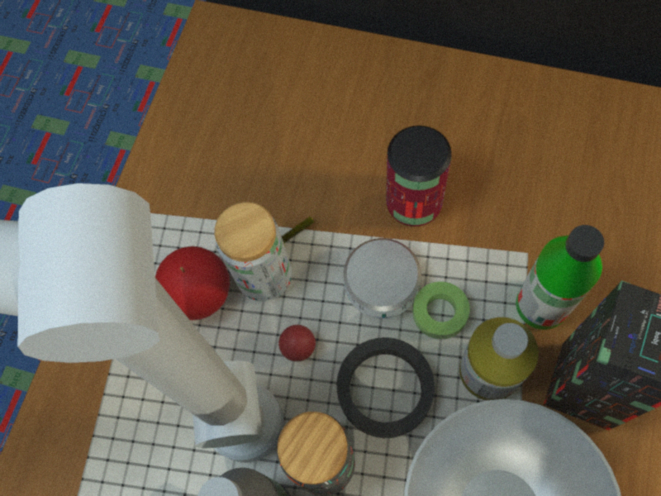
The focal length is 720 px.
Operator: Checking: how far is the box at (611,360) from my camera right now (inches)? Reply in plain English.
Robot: Maybe 22.3 in.
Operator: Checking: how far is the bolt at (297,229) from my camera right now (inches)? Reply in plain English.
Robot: Maybe 33.0 in.
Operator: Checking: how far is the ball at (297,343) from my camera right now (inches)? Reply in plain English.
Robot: Maybe 29.9 in.
